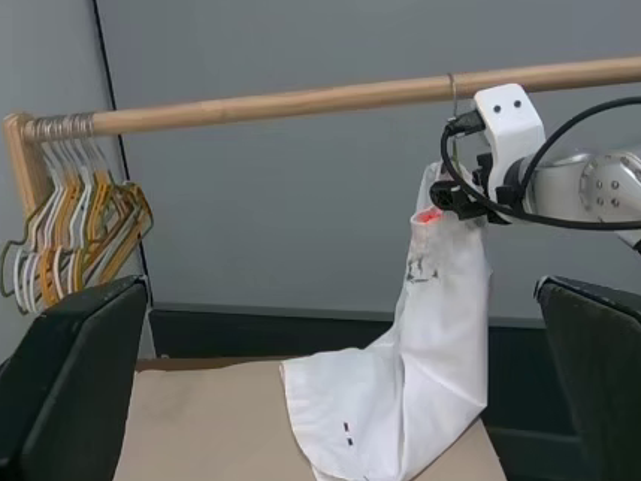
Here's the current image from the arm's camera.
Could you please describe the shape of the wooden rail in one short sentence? The wooden rail is a long, straight, rounded rod.
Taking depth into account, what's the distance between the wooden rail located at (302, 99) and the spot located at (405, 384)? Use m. approx. 0.345m
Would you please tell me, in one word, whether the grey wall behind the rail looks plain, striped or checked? Plain
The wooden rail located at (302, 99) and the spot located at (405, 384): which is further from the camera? the wooden rail
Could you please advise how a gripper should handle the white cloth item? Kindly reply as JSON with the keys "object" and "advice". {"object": "white cloth item", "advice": "Pinch the fabric firmly but gently near an edge, and lift it slowly so that it does not snag or slip."}
